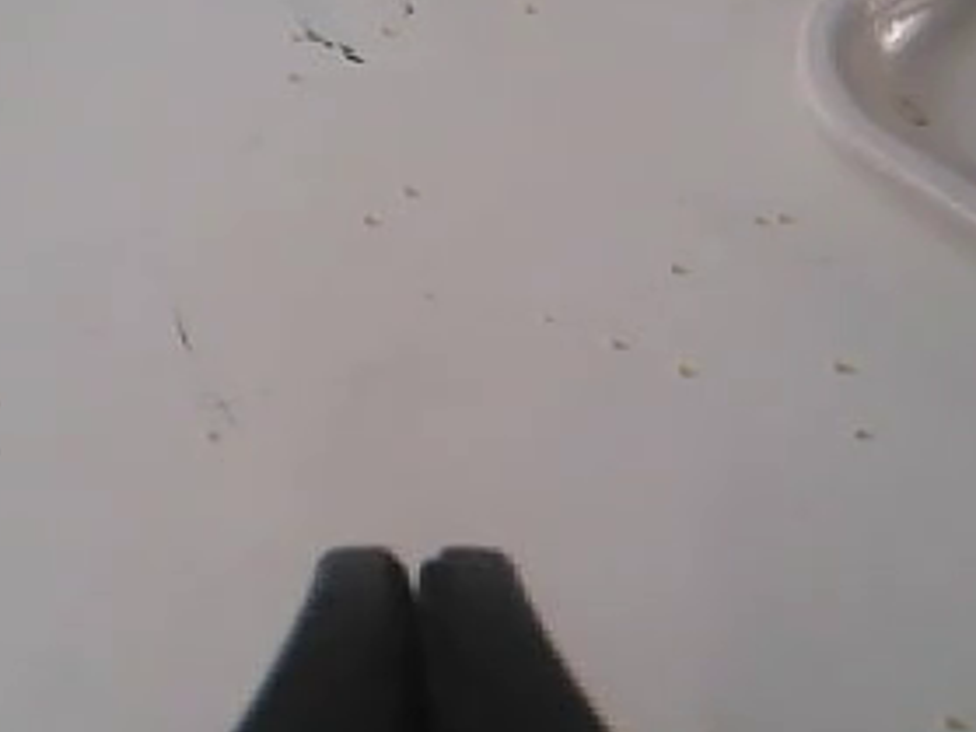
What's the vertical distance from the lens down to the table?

0.215 m

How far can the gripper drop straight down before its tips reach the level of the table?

0.105 m

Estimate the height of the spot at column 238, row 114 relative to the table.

0.000 m

